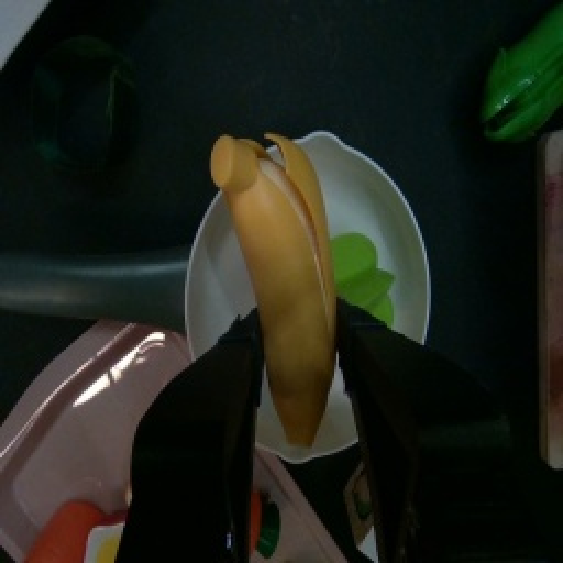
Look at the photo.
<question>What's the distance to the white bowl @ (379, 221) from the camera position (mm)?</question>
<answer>175mm</answer>
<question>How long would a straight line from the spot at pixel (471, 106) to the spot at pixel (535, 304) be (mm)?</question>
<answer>96mm</answer>
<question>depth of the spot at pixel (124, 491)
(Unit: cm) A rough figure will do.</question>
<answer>20cm</answer>
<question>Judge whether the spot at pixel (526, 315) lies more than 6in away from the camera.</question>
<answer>yes</answer>
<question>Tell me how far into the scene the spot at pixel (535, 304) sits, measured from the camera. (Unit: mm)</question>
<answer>202mm</answer>
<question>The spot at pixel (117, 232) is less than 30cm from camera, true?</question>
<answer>yes</answer>
